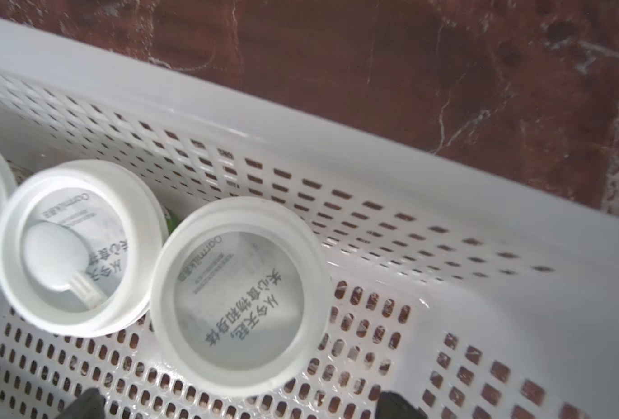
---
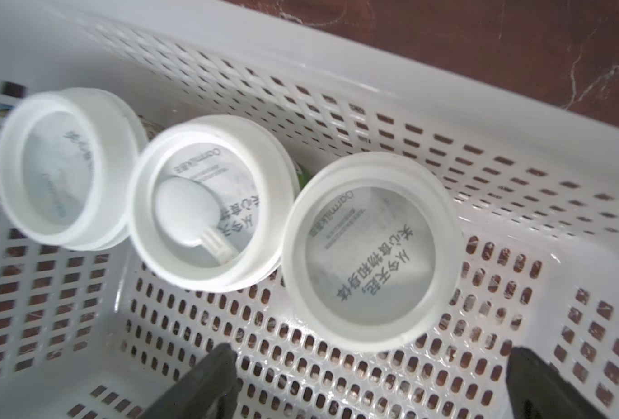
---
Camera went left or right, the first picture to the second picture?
Left.
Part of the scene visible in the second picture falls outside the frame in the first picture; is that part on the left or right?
Left.
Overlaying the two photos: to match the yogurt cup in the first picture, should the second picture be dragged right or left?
Left.
